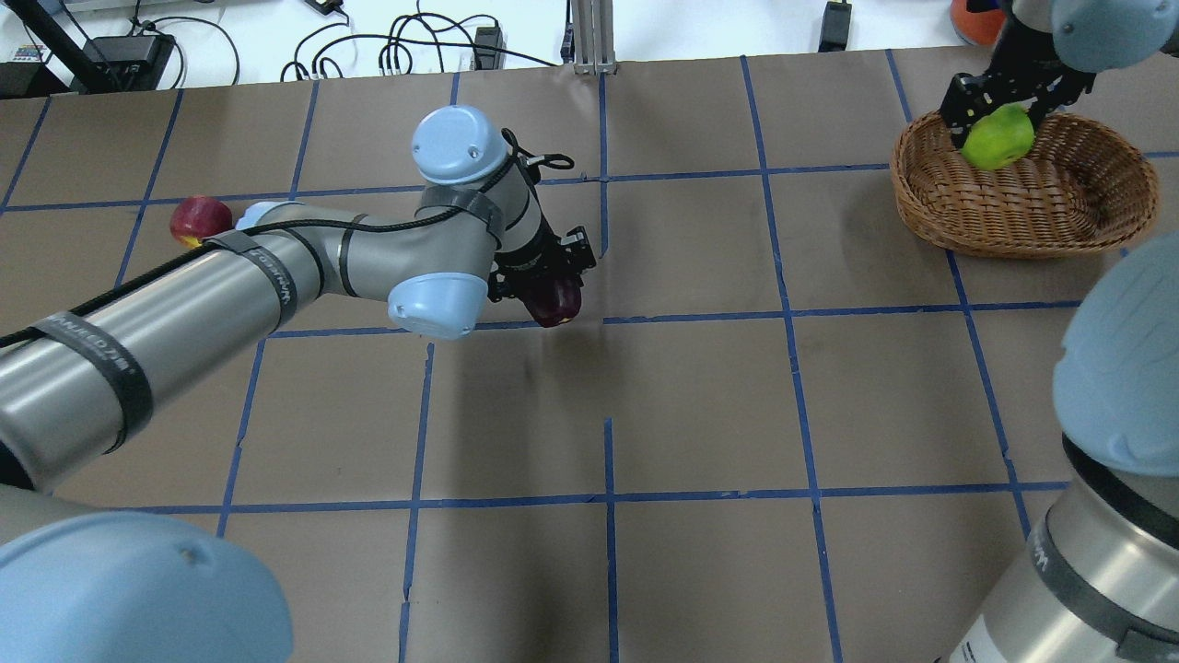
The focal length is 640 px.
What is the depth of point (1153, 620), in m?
0.307
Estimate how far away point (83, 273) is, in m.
0.969
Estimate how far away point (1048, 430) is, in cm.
79.5
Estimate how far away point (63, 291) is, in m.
0.951
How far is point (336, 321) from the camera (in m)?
0.907
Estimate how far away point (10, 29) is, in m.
1.300
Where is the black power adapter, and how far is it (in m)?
(484, 59), 1.169 m
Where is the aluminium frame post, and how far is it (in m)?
(593, 26), 0.981 m
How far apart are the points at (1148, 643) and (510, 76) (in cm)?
105.0
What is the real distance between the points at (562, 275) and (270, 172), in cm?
56.9
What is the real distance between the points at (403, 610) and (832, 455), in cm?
54.4
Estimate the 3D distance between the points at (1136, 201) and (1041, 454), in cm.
37.5
